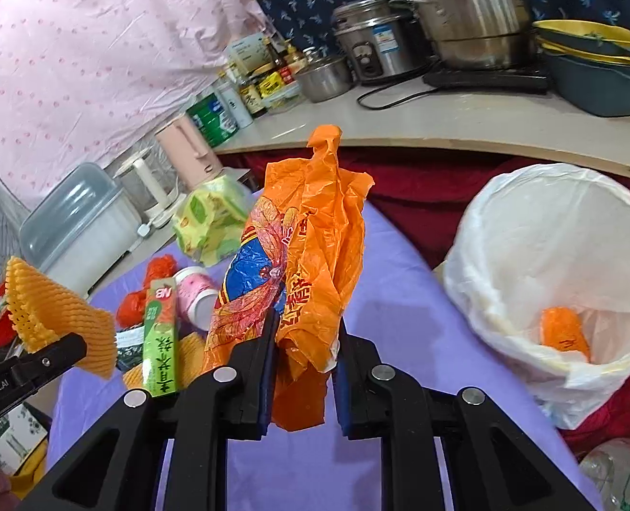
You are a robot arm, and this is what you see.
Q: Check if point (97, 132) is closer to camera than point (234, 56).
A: yes
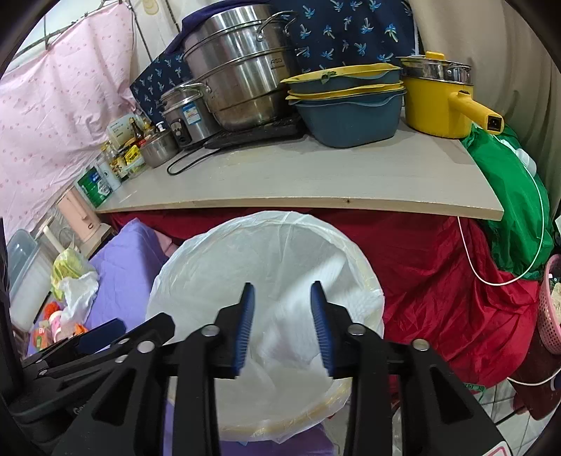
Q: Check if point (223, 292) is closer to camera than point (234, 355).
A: no
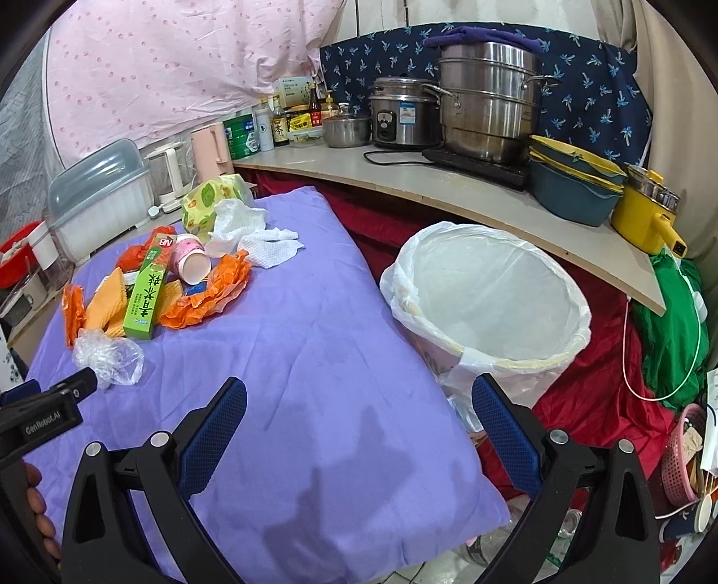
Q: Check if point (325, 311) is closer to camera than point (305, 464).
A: no
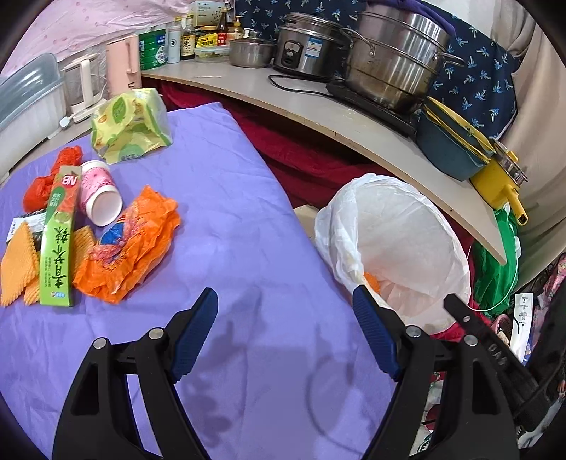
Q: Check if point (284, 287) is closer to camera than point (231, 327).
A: no
